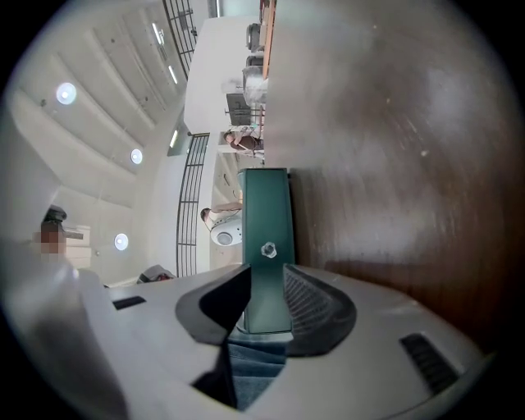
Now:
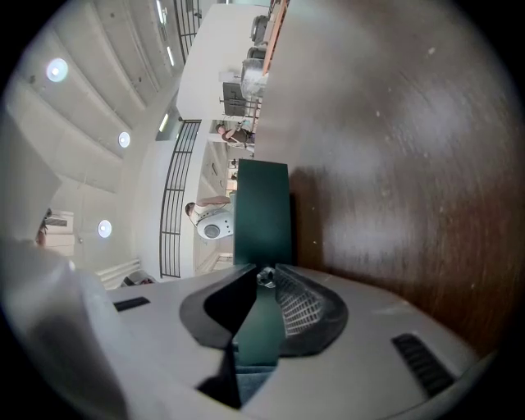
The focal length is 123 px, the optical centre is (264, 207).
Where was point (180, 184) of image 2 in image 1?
[194, 195]
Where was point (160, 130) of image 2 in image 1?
[171, 145]
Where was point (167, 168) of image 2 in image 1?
[181, 181]
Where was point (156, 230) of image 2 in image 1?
[172, 242]
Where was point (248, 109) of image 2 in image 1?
[253, 117]
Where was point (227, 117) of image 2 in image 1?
[234, 128]
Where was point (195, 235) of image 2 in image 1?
[211, 244]
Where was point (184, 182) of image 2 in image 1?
[198, 194]
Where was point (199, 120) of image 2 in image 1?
[208, 134]
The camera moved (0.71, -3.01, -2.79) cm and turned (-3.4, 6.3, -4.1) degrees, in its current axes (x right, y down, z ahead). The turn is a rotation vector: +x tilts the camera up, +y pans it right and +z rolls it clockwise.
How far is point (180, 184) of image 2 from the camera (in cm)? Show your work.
Match in image 1: (194, 195)
Lens distortion: too large to triangulate
Estimated depth ≈ 388.9 cm
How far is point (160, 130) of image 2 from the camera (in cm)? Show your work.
Match in image 1: (171, 145)
Lens distortion: too large to triangulate
Estimated depth ≈ 410.1 cm
